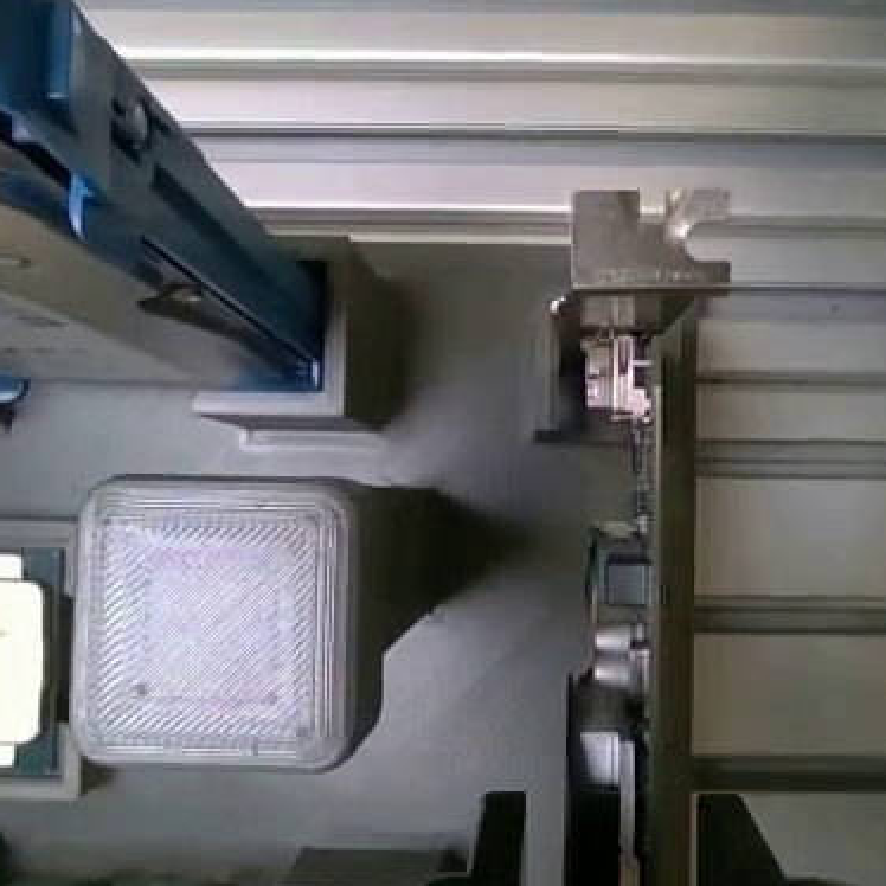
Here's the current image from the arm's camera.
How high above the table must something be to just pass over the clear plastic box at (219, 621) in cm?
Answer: 14.4
